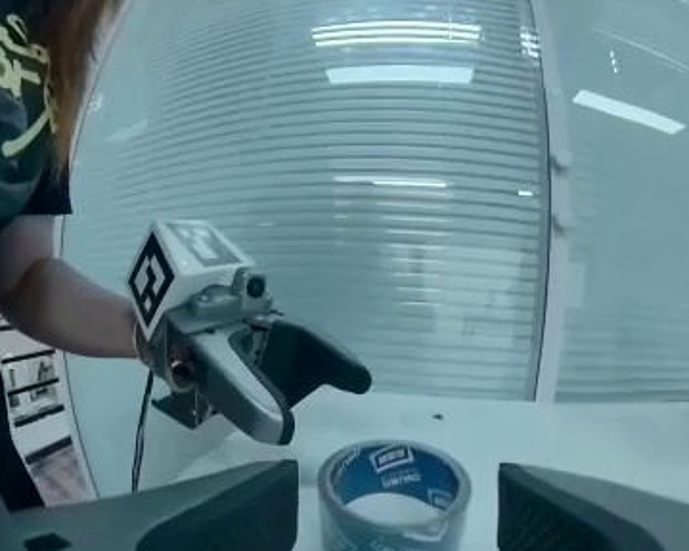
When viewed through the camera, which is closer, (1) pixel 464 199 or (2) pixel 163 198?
(1) pixel 464 199

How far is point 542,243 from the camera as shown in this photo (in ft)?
1.245

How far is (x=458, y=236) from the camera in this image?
0.415m

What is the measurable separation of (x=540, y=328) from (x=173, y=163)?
0.734 m

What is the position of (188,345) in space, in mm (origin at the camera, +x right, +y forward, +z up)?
(-105, 181, -43)

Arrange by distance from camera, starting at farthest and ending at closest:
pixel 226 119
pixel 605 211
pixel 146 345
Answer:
pixel 226 119 > pixel 605 211 > pixel 146 345

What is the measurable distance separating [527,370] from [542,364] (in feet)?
0.086

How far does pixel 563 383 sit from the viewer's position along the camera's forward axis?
34.9 centimetres

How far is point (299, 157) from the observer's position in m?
0.486

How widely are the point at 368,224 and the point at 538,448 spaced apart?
38.3 cm

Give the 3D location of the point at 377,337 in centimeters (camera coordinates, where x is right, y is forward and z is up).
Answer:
(5.1, 43.5, -9.5)

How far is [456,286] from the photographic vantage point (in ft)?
1.349

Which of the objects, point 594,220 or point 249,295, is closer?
point 249,295

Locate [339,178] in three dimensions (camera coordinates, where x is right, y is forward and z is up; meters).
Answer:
(-0.010, 0.466, 0.155)

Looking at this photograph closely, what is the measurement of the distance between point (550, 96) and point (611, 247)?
0.882 ft

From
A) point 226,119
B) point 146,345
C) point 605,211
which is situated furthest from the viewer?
point 226,119

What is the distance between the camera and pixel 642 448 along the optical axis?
7.29 inches

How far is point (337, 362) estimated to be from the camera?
0.236m

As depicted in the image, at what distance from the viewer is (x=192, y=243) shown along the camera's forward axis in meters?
0.224

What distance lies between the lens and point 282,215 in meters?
0.486

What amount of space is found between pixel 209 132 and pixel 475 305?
57.6 cm

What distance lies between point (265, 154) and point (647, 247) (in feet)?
2.209

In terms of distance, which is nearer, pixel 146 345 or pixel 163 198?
pixel 146 345
